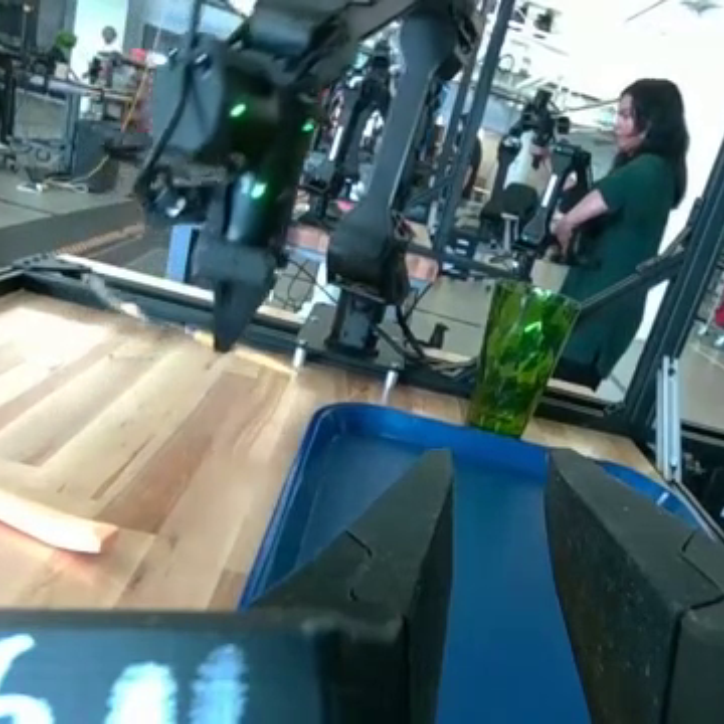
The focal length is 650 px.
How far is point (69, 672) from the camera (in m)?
0.036
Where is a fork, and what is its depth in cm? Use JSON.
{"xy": [61, 529], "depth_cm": 36.1}
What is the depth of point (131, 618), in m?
0.035
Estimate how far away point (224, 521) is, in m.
0.425
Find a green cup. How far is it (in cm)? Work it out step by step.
Pixel: (533, 312)
Edge pixels: (482, 350), (552, 371)
Size in the image = √((552 − 482)² + (371 − 350)²) = 73 px
Physical size ≈ 7.7 cm
Distance from the camera = focal length × physical size / size in the image = 650 × 7.7 / 73 = 68.6 cm
